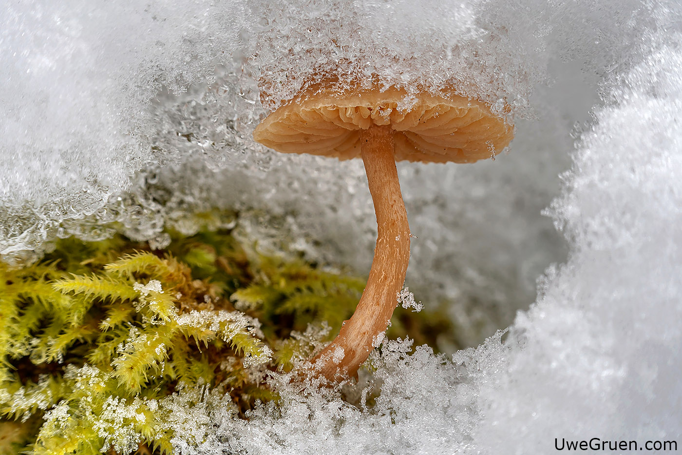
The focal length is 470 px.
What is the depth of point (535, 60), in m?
0.055
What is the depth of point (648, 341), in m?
0.048
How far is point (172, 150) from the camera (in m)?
0.061
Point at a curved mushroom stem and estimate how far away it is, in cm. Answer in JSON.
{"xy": [383, 260], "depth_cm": 5.7}
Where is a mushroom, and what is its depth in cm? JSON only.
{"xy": [380, 151], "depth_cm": 5.8}
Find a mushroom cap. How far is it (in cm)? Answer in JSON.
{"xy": [395, 110], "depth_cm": 5.1}
